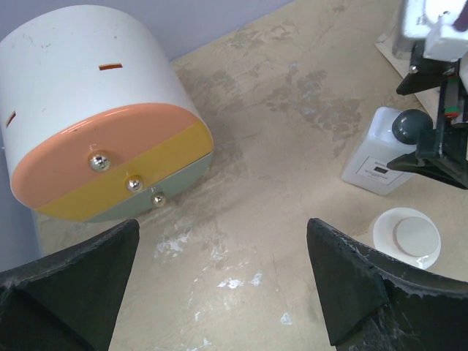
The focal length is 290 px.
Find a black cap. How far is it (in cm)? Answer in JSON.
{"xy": [410, 122], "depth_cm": 28.6}
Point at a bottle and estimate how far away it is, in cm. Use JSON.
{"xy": [390, 137], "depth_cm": 30.4}
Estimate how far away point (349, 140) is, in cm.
47.9
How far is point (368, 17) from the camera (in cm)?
54.6
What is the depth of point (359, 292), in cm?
8.7
